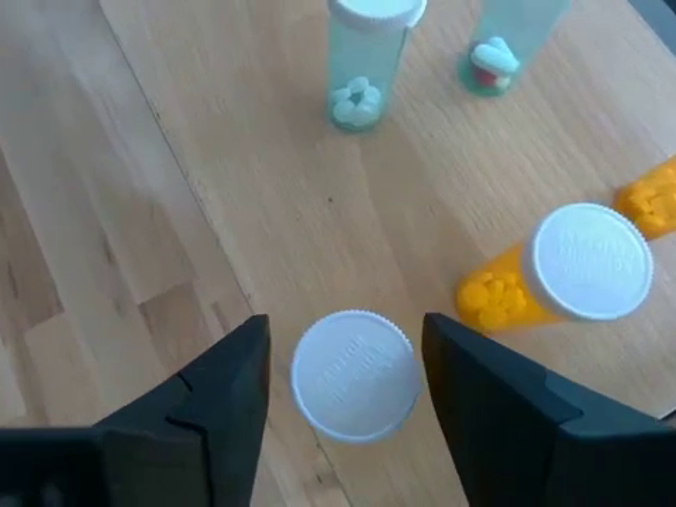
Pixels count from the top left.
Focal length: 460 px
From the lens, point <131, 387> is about 0.28 meters away.
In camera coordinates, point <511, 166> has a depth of 0.18 meters.
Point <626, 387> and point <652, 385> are 0.01 meters apart.
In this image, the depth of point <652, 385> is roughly 0.16 meters.
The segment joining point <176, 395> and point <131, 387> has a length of 0.25 meters.
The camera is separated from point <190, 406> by 0.06 meters.
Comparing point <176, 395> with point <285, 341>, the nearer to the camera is point <176, 395>.
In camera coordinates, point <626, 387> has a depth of 0.16 meters.
